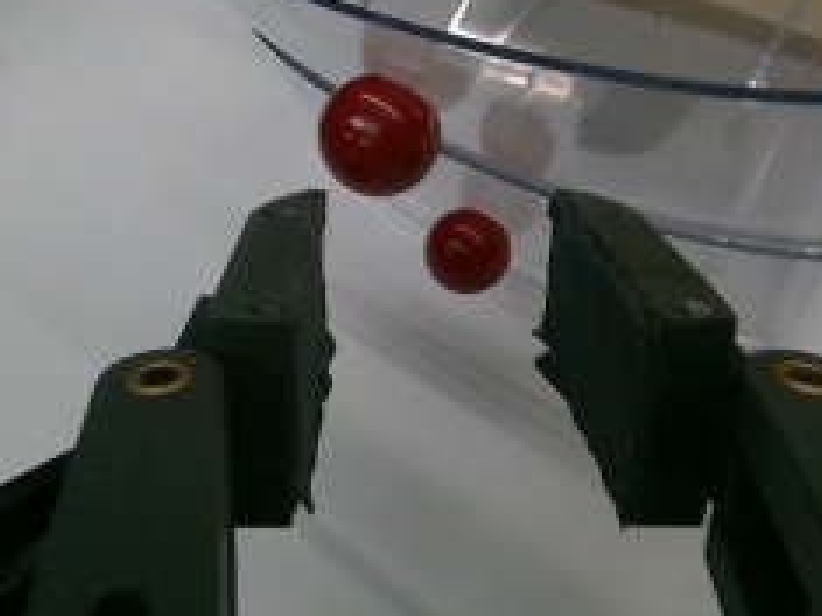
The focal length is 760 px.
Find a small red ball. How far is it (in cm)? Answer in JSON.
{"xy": [470, 250], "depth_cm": 15.0}
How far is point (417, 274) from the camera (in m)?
0.190
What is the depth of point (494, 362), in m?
0.172
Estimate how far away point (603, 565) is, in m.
0.143
